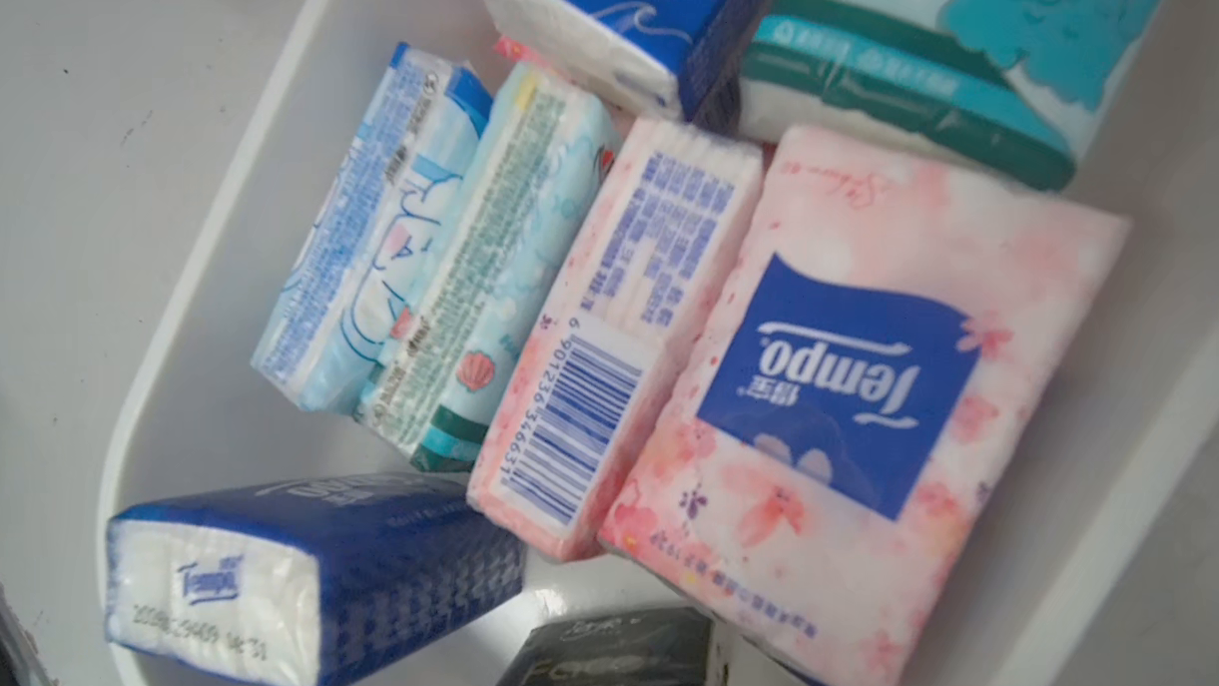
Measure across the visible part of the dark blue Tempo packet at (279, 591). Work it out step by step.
Actual size ≈ 8.7 cm
Edges: (104, 606), (525, 572)
Apparent size = √((525 - 104)² + (606 - 572)²) = 422 px
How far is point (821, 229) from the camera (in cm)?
10.2
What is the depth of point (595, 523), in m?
0.113
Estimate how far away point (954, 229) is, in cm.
9.4
